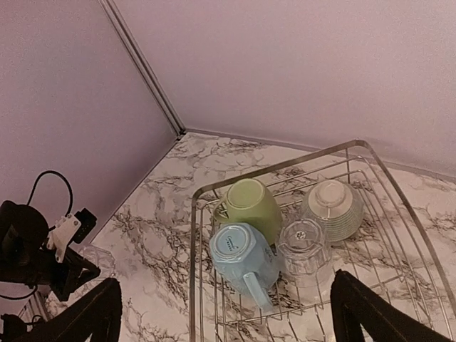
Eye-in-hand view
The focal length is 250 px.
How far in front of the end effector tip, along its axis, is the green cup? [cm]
The green cup is 22.0 centimeters ahead.
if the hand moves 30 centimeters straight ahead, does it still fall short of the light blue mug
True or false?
False
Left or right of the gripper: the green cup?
Going by the photo, right.
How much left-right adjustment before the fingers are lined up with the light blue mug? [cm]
2.4 centimeters to the right or so.
